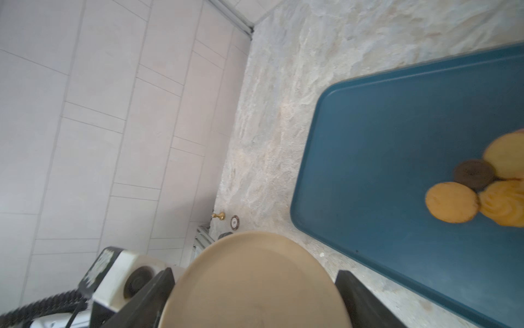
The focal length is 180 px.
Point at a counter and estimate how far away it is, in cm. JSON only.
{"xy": [283, 113], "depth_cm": 46.2}
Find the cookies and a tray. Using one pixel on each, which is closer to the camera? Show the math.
Cookies: pixel (450, 206), depth ≈ 20.7 cm
Tray: pixel (397, 113), depth ≈ 27.1 cm
Compare the depths: 20.7 < 27.1
Closer: cookies
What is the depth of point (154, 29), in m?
0.538
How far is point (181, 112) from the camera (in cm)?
61.4
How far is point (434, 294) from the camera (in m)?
0.214
